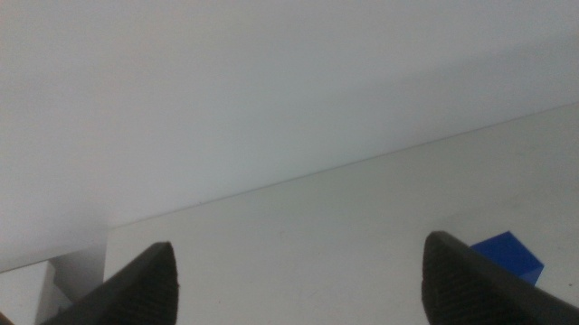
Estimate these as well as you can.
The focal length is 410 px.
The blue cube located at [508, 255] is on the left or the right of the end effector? right
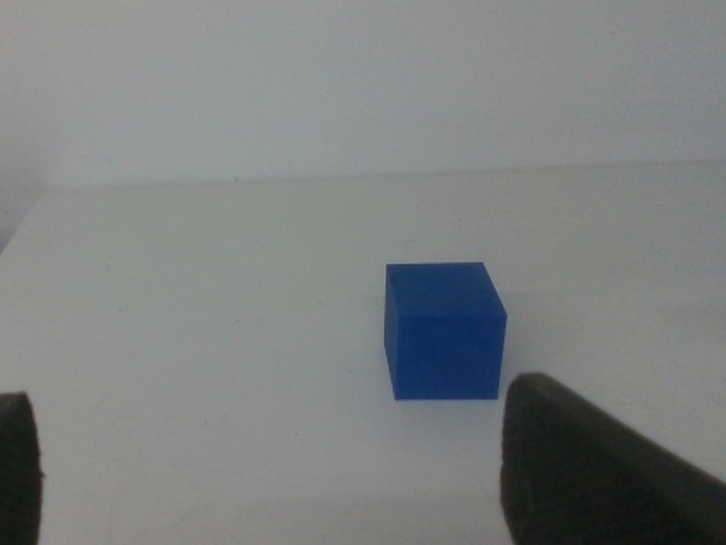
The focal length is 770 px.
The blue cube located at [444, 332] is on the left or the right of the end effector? right
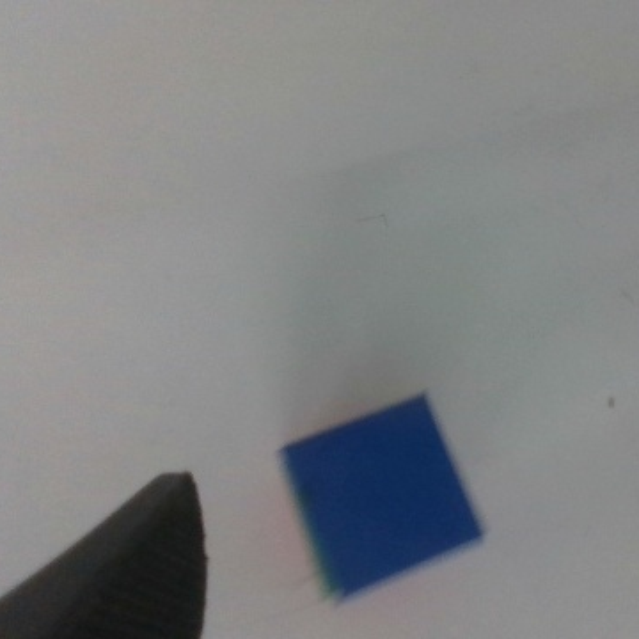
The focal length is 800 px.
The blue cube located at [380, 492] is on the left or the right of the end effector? left
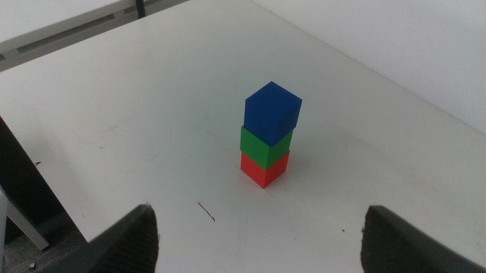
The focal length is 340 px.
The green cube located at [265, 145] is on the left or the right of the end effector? right
